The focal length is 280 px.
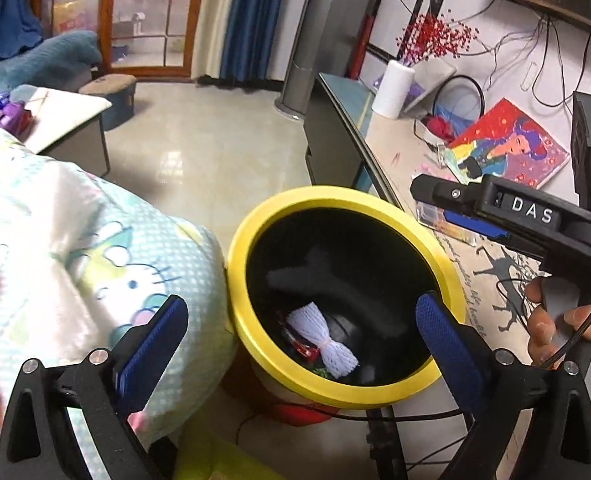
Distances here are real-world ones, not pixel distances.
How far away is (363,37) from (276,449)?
2.016m

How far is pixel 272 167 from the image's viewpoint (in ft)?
4.161

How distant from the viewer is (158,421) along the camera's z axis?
0.126 m

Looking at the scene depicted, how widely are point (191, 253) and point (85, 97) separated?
81.4 cm

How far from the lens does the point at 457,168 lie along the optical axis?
677mm

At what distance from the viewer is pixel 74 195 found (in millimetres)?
160

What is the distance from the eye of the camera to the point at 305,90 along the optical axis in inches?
60.92

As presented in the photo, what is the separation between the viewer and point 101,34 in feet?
4.453

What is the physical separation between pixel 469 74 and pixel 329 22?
937mm

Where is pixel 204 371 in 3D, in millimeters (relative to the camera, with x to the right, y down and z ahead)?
(-64, 94, 176)

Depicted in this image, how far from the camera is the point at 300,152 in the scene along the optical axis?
4.608 feet

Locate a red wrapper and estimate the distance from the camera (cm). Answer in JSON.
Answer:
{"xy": [301, 348], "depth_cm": 44.9}

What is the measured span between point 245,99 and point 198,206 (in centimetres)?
109.1

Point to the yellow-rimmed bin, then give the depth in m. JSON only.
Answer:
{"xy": [249, 224], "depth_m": 0.298}

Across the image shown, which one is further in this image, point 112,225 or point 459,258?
point 459,258

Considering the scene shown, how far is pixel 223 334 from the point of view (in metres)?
0.208

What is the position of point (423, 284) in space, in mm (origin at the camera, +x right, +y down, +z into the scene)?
(170, 61, 344)

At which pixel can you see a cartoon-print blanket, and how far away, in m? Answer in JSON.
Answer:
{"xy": [84, 242], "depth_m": 0.169}

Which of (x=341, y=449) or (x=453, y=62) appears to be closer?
(x=341, y=449)

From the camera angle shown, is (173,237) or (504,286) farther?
(504,286)
